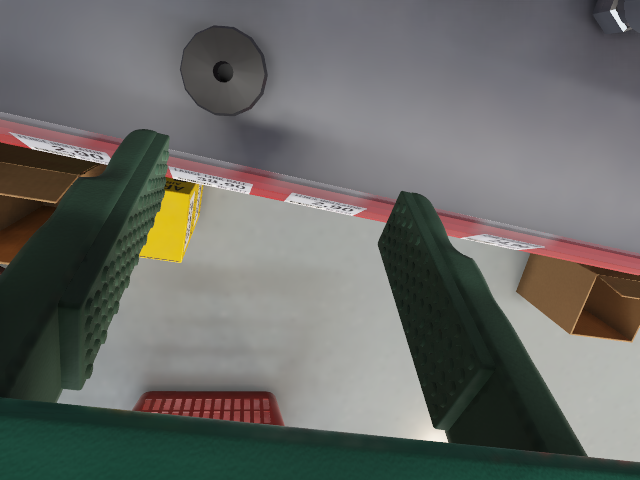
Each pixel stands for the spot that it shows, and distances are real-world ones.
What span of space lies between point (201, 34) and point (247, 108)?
0.039m

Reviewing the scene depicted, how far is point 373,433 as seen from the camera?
1.294 meters

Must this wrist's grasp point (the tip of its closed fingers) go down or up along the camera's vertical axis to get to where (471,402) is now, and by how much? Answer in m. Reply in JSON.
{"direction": "down", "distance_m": 0.051}

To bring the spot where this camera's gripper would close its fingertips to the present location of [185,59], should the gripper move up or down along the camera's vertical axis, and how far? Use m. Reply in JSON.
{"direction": "up", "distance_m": 0.069}

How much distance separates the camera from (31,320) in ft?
0.209

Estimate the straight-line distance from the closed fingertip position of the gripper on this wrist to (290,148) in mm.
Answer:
136

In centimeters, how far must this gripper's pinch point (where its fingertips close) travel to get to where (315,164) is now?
13.9

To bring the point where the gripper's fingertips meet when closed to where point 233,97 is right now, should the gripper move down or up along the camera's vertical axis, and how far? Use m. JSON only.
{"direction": "up", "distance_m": 0.053}

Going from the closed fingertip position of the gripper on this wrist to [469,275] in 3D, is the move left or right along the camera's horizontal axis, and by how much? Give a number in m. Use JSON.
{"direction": "right", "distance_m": 0.049}

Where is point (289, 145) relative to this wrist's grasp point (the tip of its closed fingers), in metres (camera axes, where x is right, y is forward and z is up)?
(-0.007, 0.129, 0.040)

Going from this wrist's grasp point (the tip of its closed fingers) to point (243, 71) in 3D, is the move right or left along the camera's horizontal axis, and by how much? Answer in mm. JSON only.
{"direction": "left", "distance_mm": 26}

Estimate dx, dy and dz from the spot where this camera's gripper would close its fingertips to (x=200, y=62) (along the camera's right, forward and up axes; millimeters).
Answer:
(-46, 69, 68)

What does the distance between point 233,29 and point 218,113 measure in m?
0.040

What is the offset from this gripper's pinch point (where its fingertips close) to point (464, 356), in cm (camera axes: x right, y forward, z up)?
(4.1, -5.3, -4.2)

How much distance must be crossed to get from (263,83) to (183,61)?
0.129 feet

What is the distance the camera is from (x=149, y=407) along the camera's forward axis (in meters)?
1.069

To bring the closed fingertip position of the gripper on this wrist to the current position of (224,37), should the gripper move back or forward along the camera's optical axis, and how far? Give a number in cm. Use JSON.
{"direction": "forward", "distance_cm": 6.8}

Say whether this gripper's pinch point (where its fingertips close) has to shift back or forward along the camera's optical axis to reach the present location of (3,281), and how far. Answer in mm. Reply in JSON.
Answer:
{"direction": "back", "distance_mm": 76}

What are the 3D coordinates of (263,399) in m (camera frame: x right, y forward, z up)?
(-0.146, 1.152, -0.413)

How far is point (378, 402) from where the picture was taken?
1.259m
